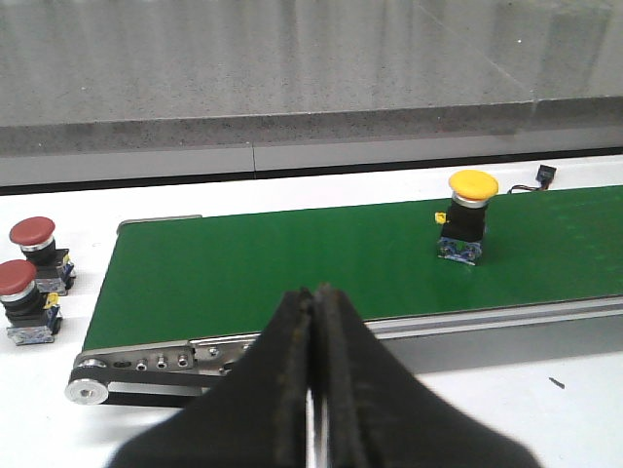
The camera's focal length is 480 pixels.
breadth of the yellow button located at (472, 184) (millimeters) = 37
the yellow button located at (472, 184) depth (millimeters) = 379
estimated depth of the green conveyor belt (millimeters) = 400
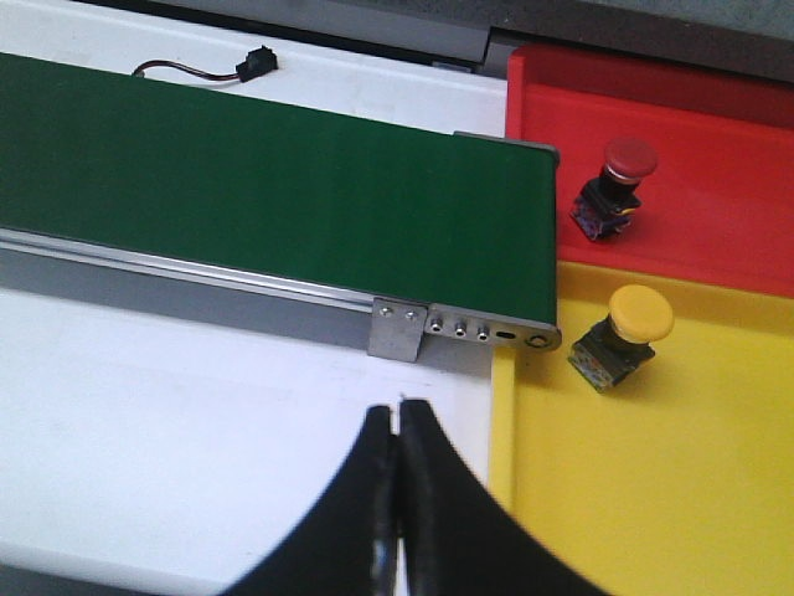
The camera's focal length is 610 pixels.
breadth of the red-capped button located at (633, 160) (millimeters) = 35
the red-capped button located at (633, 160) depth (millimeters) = 433
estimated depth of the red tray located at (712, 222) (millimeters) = 511
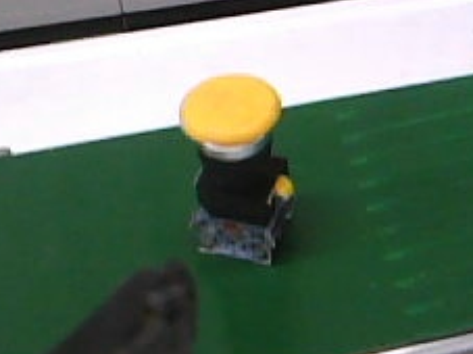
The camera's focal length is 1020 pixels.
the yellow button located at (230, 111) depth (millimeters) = 390
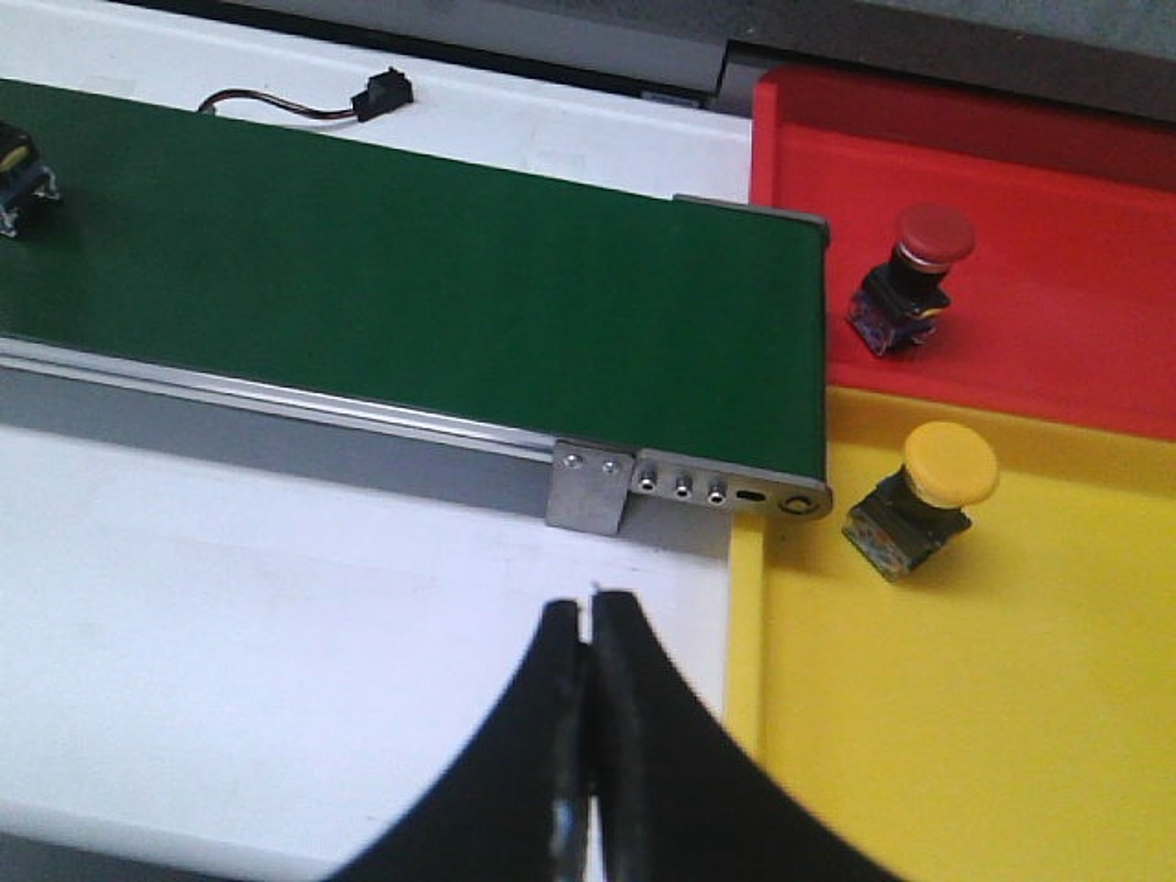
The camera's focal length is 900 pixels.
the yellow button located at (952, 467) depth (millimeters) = 360
